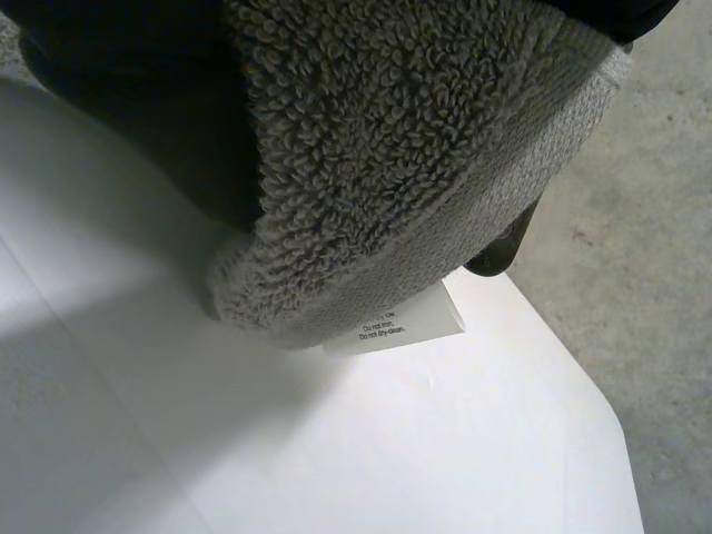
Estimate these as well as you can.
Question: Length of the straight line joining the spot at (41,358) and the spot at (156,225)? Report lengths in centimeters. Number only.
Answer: 7.5

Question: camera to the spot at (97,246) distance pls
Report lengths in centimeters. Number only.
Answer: 17.3

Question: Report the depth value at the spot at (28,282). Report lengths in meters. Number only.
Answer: 0.149

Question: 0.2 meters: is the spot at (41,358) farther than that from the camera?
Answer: No.

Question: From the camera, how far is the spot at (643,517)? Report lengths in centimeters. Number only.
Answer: 62.7

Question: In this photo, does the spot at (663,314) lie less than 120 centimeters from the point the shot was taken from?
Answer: Yes.

